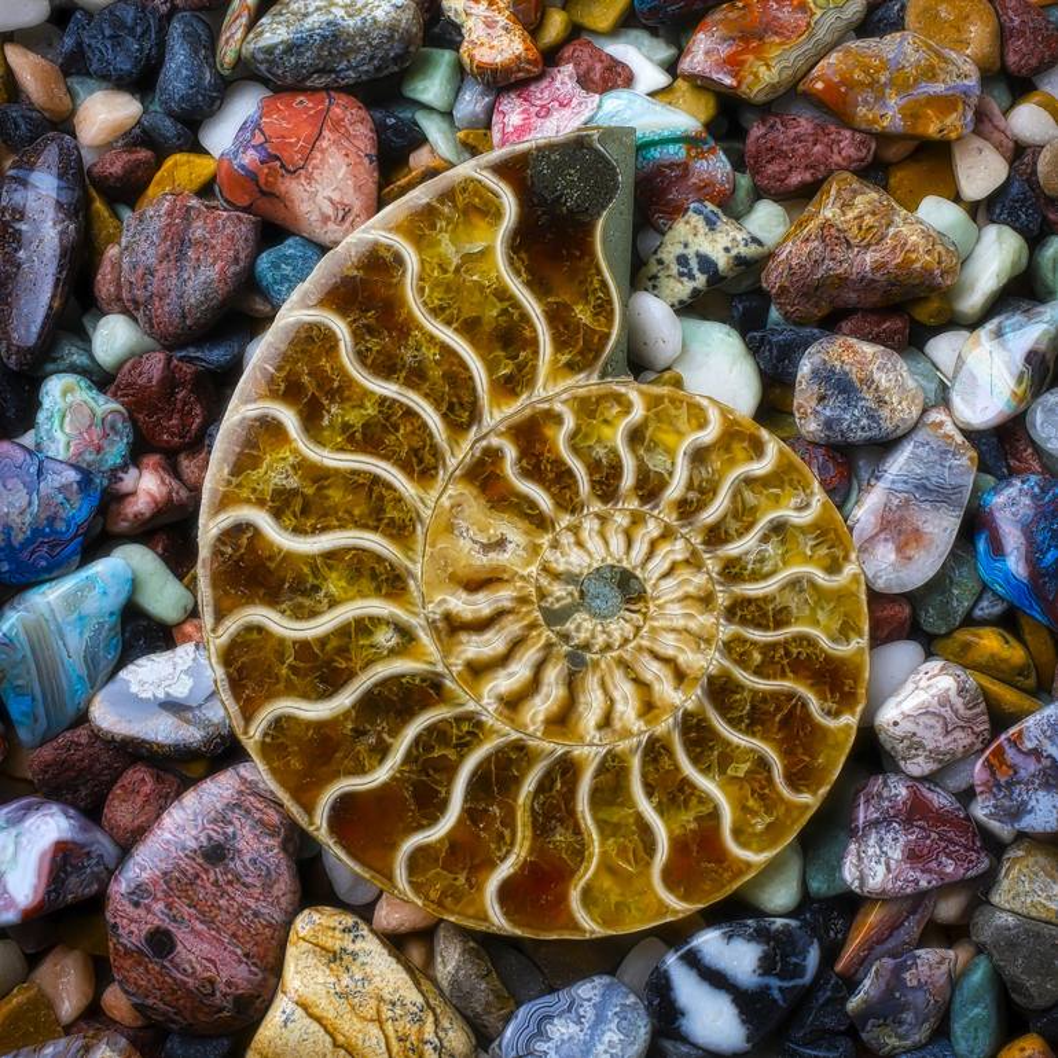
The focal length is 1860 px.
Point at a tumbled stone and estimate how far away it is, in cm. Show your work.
Position in the image: (205, 907)
Edges: (172, 1028), (246, 764)
Size in the image = √((246 − 172)² + (1028 − 764)²) = 274 px
Physical size ≈ 3.5 cm
Depth = focal length × physical size / size in the image = 1860 × 3.5 / 274 = 23.8 cm
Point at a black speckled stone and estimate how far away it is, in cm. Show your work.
Position in the image: (190, 70)
Edges: (188, 11), (190, 120)
Size in the image = √((190 − 188)² + (120 − 11)²) = 109 px
Physical size ≈ 1.5 cm
Depth = focal length × physical size / size in the image = 1860 × 1.5 / 109 = 25.6 cm
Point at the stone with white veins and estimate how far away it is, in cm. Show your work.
Position in the image: (731, 983)
Edges: (654, 1021), (816, 941)
Size in the image = √((816 − 654)² + (1021 − 941)²) = 181 px
Physical size ≈ 2.3 cm
Depth = focal length × physical size / size in the image = 1860 × 2.3 / 181 = 23.6 cm
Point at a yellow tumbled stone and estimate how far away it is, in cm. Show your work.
Position in the image: (989, 654)
Edges: (935, 639), (1035, 672)
Size in the image = √((1035 − 935)² + (672 − 639)²) = 105 px
Physical size ≈ 1.4 cm
Depth = focal length × physical size / size in the image = 1860 × 1.4 / 105 = 24.8 cm
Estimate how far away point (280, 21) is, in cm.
24.4
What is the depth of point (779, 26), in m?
0.245
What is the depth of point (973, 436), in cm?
24.5
